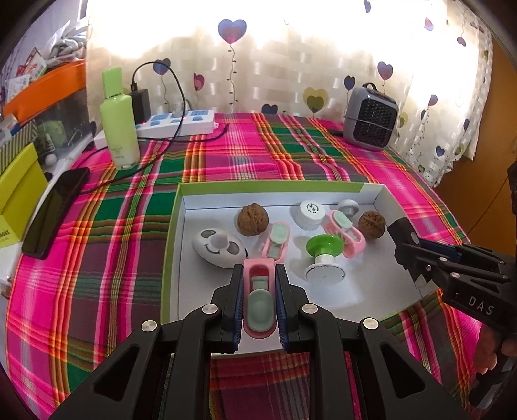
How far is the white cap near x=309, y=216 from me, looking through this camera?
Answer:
18.4 centimetres
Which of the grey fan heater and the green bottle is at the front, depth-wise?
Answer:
The green bottle
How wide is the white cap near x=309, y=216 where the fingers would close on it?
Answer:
2.5 centimetres
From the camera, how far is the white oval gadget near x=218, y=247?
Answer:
14.7 centimetres
